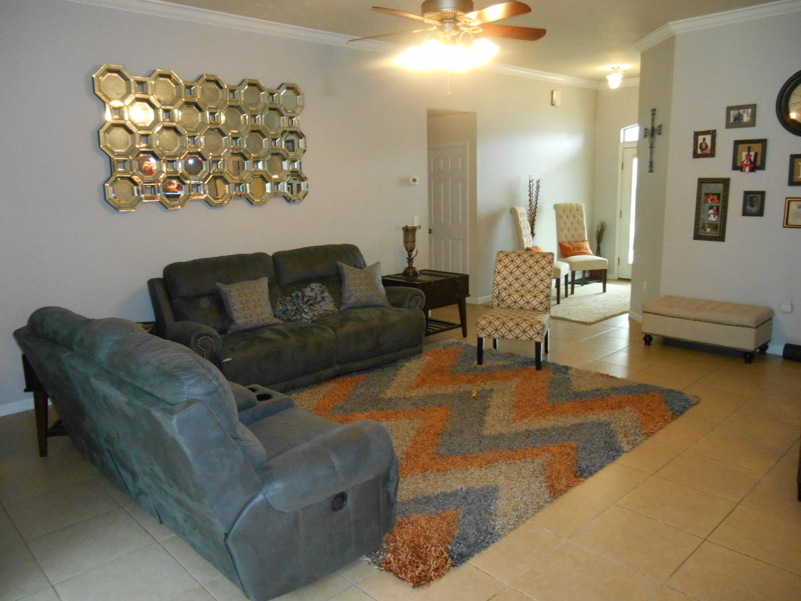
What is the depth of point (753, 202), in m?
5.433
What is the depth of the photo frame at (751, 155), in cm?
525.6
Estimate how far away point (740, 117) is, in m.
5.370
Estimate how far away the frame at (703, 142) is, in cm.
563.2
